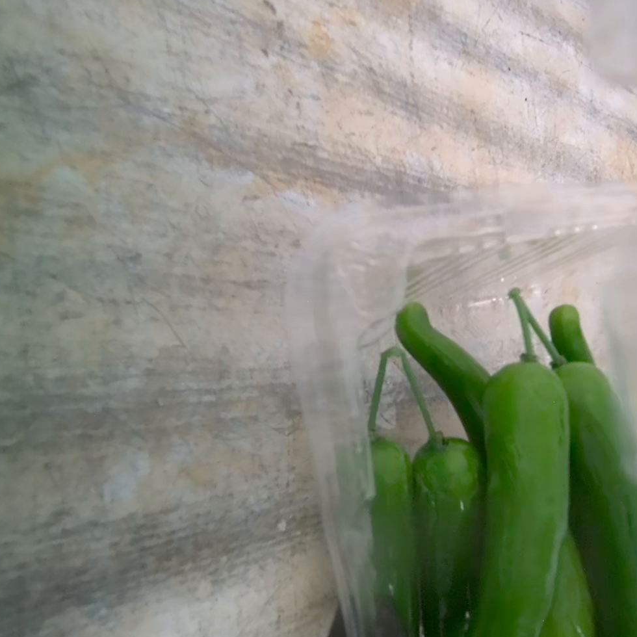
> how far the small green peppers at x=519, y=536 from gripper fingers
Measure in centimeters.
3.7 cm
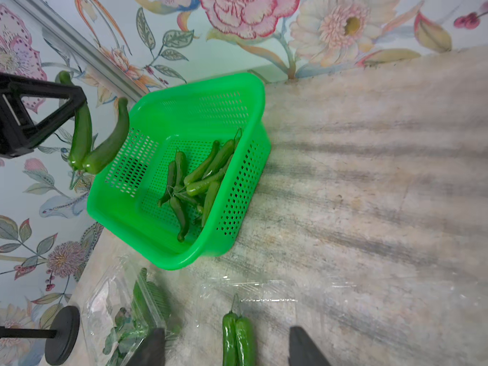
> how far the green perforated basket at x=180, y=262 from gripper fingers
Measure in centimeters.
18.5 cm
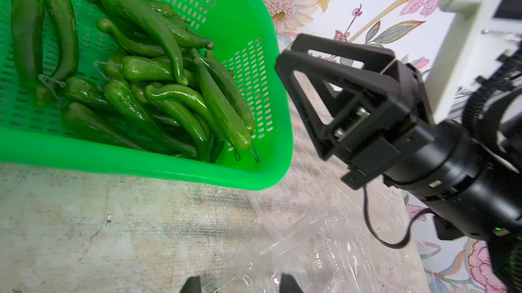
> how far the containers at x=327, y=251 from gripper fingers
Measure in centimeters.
34.5 cm
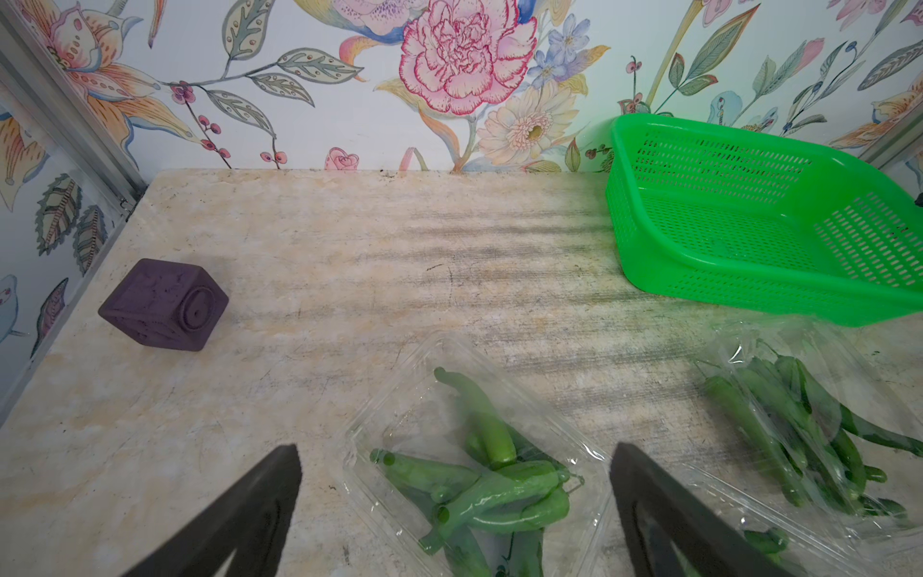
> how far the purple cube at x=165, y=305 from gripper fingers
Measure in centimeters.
30.0 cm
